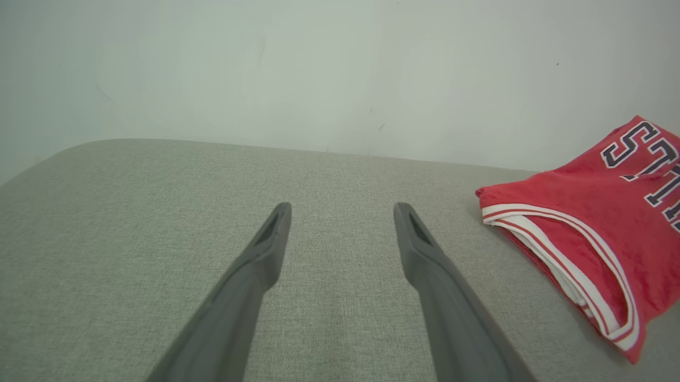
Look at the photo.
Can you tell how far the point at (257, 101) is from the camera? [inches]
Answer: The camera is 21.0 in from the point at (257, 101).
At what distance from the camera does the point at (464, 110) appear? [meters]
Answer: I'd say 0.587 m.
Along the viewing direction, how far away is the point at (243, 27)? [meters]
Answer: The camera is 0.464 m from the point at (243, 27).
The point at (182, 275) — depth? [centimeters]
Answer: Roughly 19.5 cm from the viewpoint.
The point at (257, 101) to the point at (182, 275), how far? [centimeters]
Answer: Around 41.6 cm.
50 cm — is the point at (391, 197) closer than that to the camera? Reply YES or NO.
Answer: YES
